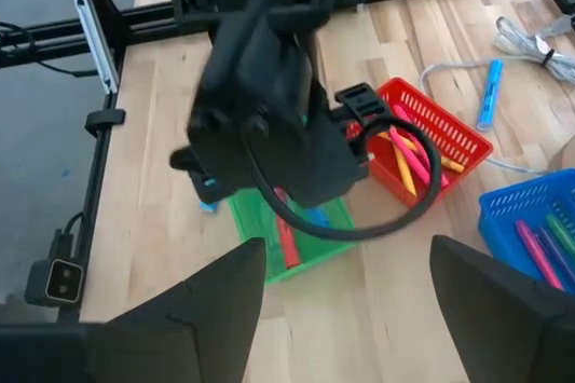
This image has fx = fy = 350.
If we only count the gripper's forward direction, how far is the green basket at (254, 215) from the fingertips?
approx. 11.9 in
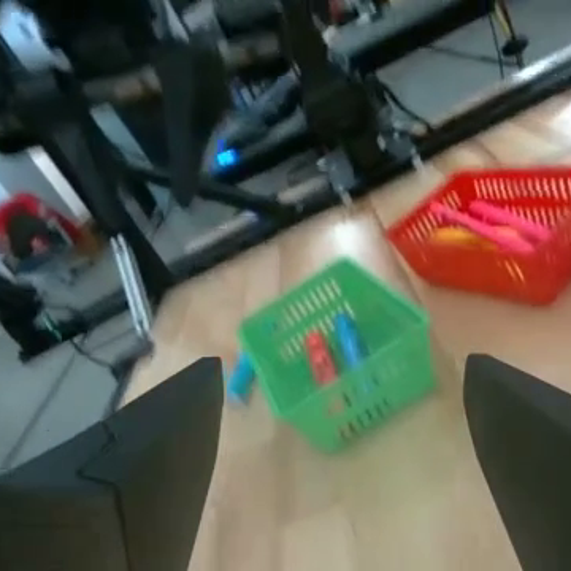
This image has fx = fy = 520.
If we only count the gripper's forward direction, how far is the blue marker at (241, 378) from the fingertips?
approx. 12.1 in
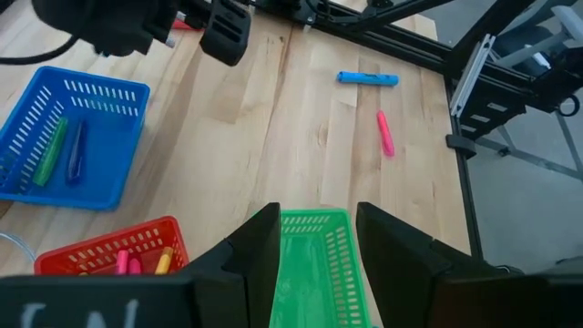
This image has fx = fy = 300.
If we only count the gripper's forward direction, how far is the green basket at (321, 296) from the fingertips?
approx. 6.9 in
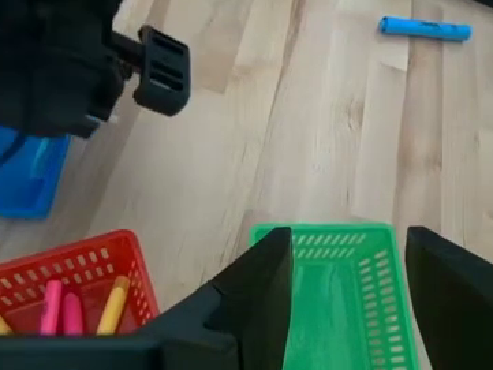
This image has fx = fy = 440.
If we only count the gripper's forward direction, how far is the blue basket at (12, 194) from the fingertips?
approx. 7.9 in
